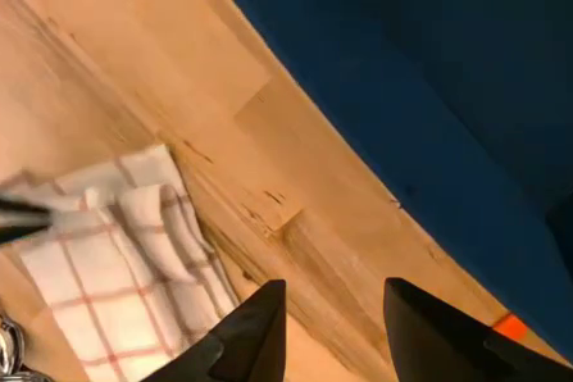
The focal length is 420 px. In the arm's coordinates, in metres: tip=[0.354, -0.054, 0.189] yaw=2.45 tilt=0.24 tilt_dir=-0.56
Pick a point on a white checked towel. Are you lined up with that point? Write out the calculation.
White checked towel: pixel (123, 264)
Where the gripper would land: (379, 153)
Gap right in the image ≈ -0.200 m
Gap up in the image ≈ -0.098 m
Image right, in the arm's axes = (cos(yaw), sin(yaw)) = (cos(2.45), sin(2.45)) = (-0.770, 0.638)
Image up, in the arm's axes = (-sin(yaw), cos(yaw)) = (-0.638, -0.770)
Move = gap right * image right + gap up * image up = -0.200 * (-0.770, 0.638) + (-0.098) * (-0.638, -0.770) = (0.217, -0.052) m
Target = tip + move = (0.354, -0.054) + (0.217, -0.052) = (0.571, -0.106) m
Distance to move = sqrt(0.217^2 + (-0.052)^2) = 0.223 m
Lined up (within 0.02 m)? 0.223 >= 0.02, so no
